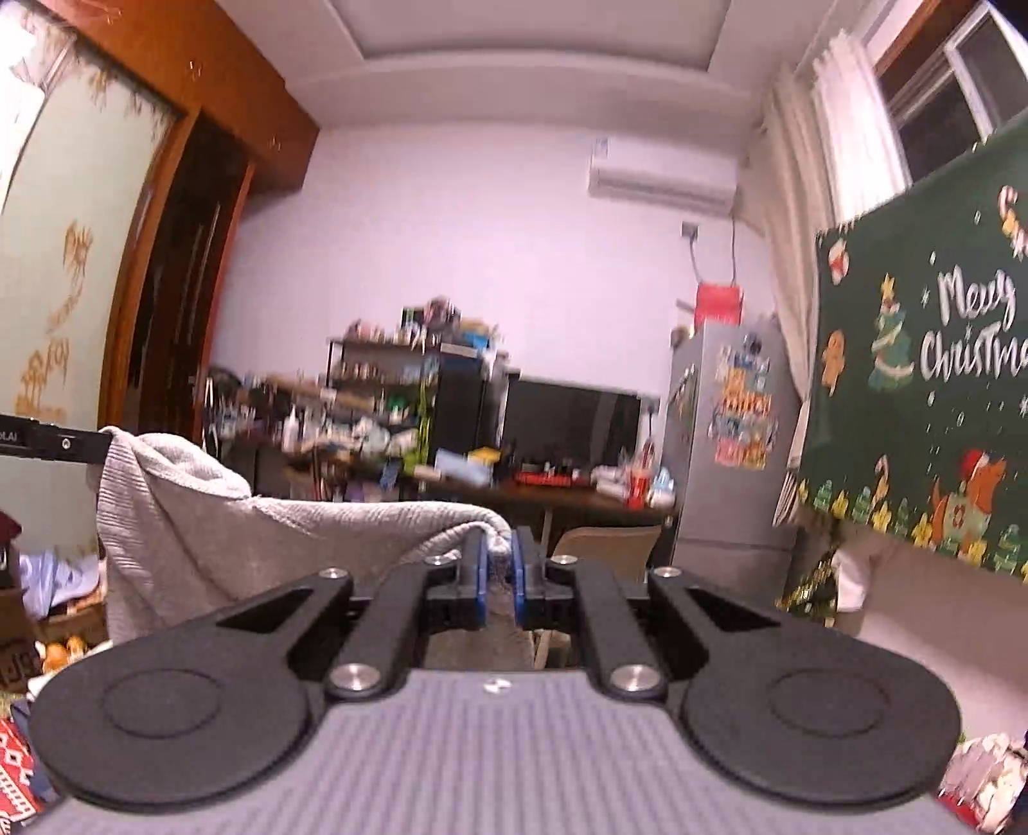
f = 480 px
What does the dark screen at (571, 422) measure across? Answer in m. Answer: 0.34m
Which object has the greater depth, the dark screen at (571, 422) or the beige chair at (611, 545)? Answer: The dark screen
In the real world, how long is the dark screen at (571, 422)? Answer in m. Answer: 0.64m
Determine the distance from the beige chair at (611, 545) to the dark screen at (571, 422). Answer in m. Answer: 1.04m
